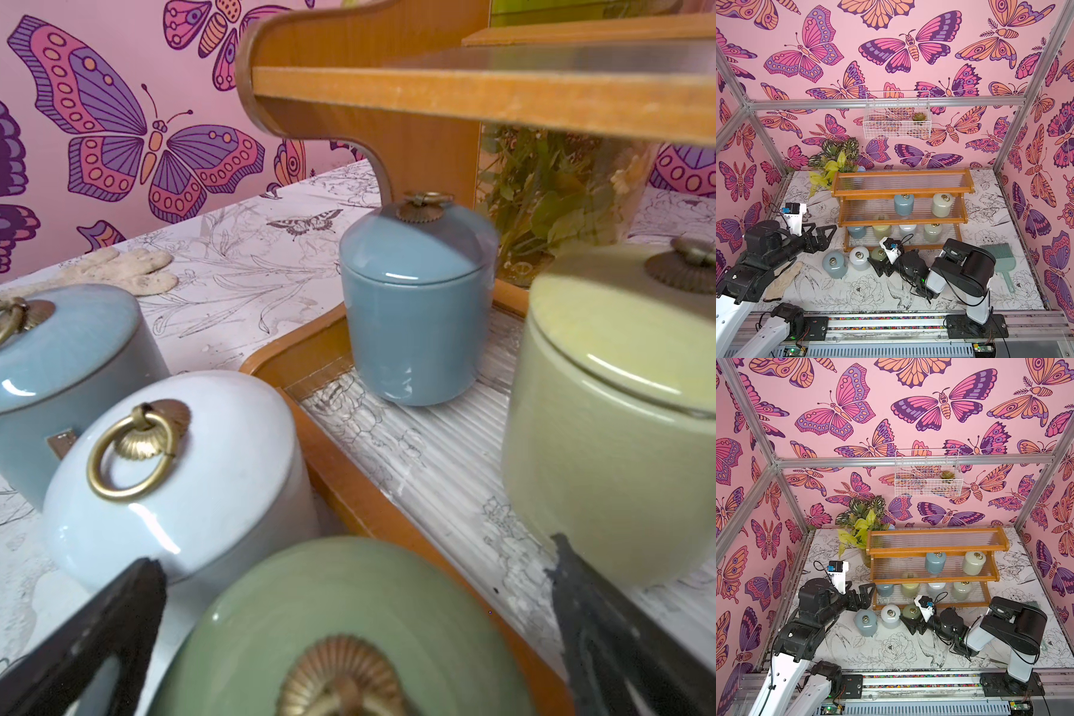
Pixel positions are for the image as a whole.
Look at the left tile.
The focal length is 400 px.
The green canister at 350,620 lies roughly 15 mm from the fingertips.
